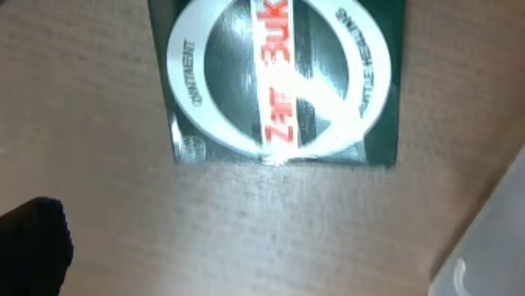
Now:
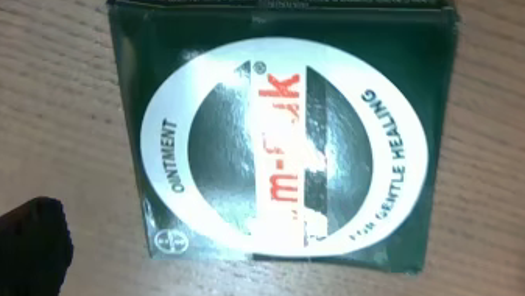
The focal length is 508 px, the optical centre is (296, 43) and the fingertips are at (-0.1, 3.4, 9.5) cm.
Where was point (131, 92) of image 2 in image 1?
[159, 18]
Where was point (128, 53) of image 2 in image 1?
out of view
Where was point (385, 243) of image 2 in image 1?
[363, 142]
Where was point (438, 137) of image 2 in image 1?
[399, 48]
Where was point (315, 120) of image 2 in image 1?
[301, 36]
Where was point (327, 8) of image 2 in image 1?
out of view
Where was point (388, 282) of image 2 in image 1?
[367, 178]
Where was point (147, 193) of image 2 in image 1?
[173, 107]
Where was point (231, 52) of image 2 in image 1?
out of view
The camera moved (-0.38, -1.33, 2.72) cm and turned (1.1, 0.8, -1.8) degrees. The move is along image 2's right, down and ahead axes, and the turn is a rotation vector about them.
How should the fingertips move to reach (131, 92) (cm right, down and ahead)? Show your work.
Same point in image 1: (159, 18)
Lens distortion: small
Corrected for the turn = (159, 18) rotated by (-1.1, -0.8, 1.8) degrees = (152, 23)
Shift in y = 23 − 92 = -69 px
Pixels from centre = 23 − 43 = -20 px
Depth = (focal length × move down − pixels from centre × move ahead) ÷ shift = (508 × (-1.33) − (-20) × 2.72) ÷ (-69) = (-675.64 − (-54.4)) ÷ (-69) = -621.24 ÷ (-69) = 9.0 cm
Right of the camera = (x − centre x) × depth ÷ focal length = (131 − 296) × 9.0 ÷ 508 = -2.9 cm
Down from the camera = (y − centre y) × depth ÷ focal length = (92 − 43) × 9.0 ÷ 508 = 0.9 cm
Offset = (right, down, depth) − fingertips = (-2.9, 0.9, 9.0) − (-0.1, 3.4, 9.5) = (-2.8, -2.5, -0.5) cm
Would the fingertips close on that exact spot? no
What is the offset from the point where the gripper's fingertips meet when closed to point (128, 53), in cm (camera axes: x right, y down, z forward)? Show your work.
Same point in image 1: out of view, so can't triangulate
Depth by eye ≈ 8.8 cm
Right of the camera = (x − centre x) × depth ÷ focal length = (128 − 296) × 8.8 ÷ 508 = -2.9 cm
Down from the camera = (y − centre y) × depth ÷ focal length = (53 − 43) × 8.8 ÷ 508 = 0.2 cm
Offset = (right, down, depth) − fingertips = (-2.9, 0.2, 8.8) − (-0.1, 3.4, 9.5) = (-2.8, -3.2, -0.7) cm
Would the fingertips close on that exact spot? no
